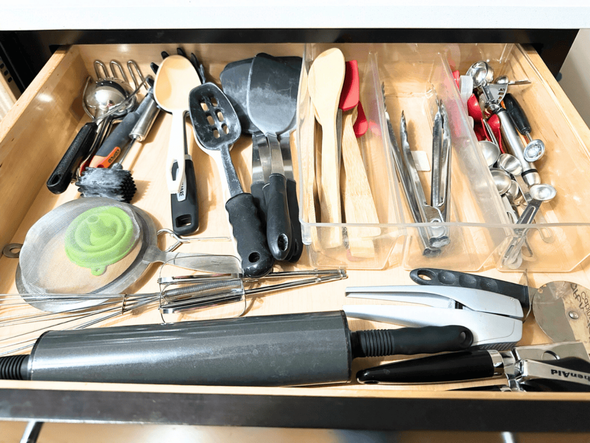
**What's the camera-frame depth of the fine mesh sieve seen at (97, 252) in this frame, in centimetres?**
48.8

